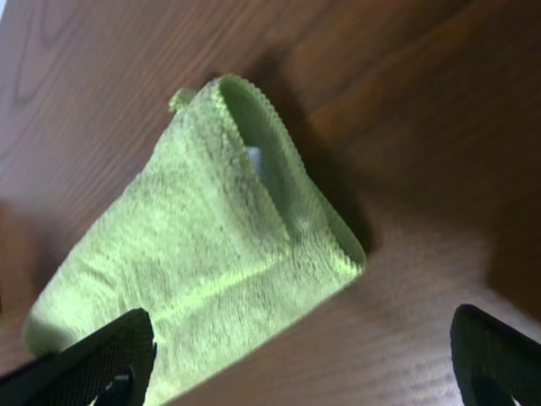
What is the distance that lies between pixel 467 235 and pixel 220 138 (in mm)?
88

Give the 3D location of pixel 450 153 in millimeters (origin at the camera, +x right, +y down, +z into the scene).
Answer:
(55, -15, 108)

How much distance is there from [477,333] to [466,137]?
58 millimetres

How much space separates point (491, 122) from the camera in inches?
3.94

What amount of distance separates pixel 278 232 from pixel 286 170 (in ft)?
0.076

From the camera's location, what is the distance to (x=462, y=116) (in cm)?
10.5

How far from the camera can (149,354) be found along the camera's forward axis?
0.321 feet

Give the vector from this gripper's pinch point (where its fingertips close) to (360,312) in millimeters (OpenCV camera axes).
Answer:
(27, 6, 37)

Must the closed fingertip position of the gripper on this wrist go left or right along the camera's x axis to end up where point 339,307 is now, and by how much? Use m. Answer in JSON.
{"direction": "right", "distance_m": 0.020}

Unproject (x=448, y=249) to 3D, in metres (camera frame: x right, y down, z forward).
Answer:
(0.055, 0.015, 0.110)

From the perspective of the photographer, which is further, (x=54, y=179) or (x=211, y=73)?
(x=54, y=179)

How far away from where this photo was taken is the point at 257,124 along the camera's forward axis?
140 mm

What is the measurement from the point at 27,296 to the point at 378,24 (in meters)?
0.415

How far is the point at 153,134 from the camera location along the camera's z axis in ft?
0.710

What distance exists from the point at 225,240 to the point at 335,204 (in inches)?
1.79

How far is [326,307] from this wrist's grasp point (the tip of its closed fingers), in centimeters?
5.0

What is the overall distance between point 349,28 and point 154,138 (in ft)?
0.430

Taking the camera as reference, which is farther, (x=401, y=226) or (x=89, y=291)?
(x=89, y=291)

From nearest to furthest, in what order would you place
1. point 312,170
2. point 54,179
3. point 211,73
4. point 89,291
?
1. point 312,170
2. point 211,73
3. point 89,291
4. point 54,179

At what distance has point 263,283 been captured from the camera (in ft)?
0.480

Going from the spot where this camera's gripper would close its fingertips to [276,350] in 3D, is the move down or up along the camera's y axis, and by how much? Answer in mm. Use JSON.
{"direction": "down", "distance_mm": 30}

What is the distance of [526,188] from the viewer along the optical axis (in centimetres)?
9.5

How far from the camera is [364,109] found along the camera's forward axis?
12.7cm

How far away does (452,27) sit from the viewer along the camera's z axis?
0.347 feet

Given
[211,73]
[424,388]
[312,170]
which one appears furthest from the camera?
[211,73]

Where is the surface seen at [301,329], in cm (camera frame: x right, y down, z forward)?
(1.3, 5.2, 15.0)

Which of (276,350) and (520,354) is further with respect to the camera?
(276,350)
